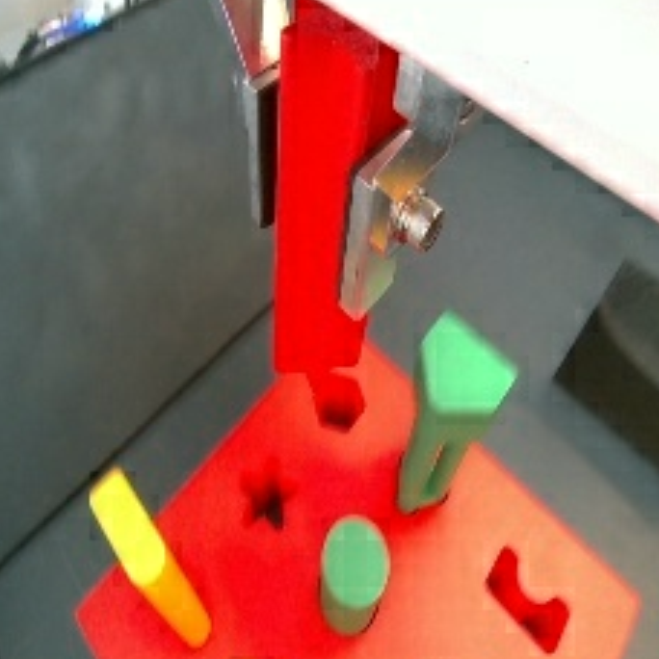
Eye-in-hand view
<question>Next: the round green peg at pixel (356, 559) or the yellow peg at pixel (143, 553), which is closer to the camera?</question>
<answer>The yellow peg is the nearer one.</answer>
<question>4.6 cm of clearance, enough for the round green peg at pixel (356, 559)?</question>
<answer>Yes.</answer>
